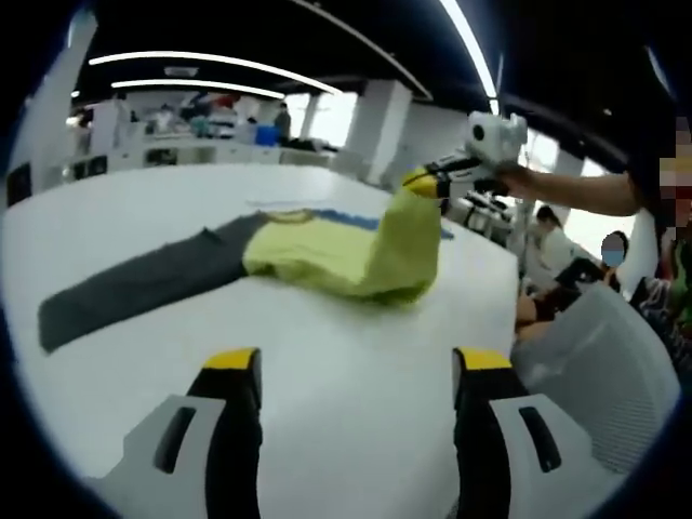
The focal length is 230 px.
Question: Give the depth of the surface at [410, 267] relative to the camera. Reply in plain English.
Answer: From the viewpoint of this photo, the surface at [410, 267] is 0.270 m away.

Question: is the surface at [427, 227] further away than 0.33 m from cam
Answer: no

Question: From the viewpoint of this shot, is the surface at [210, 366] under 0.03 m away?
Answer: no

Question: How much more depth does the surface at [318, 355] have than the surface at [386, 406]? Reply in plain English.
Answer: Measured from the camera, the surface at [318, 355] sits behind the surface at [386, 406] by 0.033 m.

